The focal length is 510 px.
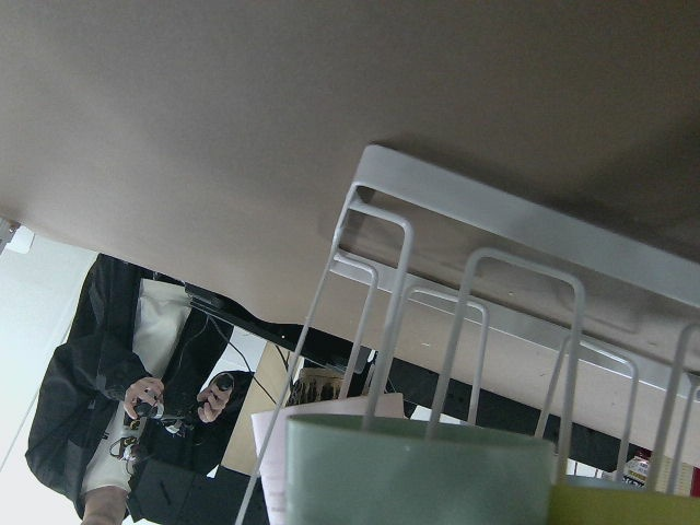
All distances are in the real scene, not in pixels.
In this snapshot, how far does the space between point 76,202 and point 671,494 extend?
1.343 ft

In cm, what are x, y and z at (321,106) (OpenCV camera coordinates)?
(-0.9, -4.7, 15.2)

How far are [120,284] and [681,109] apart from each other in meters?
1.527

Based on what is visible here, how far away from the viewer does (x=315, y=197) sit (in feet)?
0.727

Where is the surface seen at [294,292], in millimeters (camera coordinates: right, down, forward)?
(-50, 24, 451)

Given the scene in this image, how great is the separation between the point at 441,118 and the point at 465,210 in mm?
33

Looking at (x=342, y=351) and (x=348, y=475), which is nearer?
(x=348, y=475)

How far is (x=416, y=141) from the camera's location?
0.501 ft

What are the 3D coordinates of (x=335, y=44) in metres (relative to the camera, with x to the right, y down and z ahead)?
(-0.004, -0.054, 0.123)

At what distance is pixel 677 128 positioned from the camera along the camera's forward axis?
0.112 meters

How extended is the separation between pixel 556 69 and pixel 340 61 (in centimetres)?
5.2

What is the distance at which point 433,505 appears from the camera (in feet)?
0.390

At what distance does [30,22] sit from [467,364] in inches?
17.85

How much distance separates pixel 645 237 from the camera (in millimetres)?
161

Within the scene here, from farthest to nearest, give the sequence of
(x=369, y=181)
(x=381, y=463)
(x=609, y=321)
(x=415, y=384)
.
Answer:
(x=415, y=384), (x=609, y=321), (x=369, y=181), (x=381, y=463)

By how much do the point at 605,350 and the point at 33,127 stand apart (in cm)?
31.2

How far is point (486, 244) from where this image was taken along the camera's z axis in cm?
21.1

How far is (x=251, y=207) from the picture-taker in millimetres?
264

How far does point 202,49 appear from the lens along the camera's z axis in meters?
0.143

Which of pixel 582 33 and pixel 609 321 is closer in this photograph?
pixel 582 33

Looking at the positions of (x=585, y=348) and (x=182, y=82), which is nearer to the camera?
(x=182, y=82)

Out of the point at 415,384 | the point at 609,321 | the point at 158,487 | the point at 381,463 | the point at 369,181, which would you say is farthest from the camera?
the point at 158,487

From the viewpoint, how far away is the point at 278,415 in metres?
0.222
